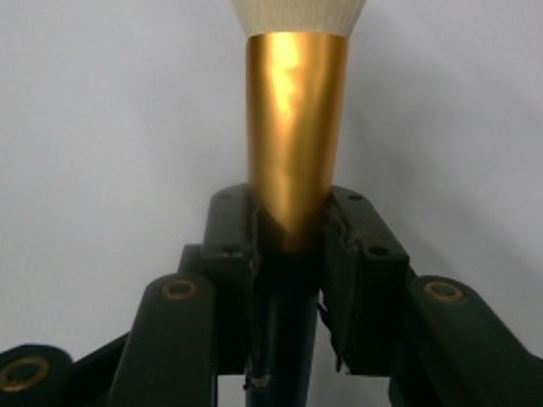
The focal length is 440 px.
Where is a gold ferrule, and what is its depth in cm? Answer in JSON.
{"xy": [294, 58], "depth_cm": 7.9}
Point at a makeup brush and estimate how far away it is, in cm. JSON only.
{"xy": [298, 0], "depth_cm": 7.6}
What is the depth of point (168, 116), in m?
0.166
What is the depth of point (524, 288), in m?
0.142
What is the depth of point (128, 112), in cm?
16.9
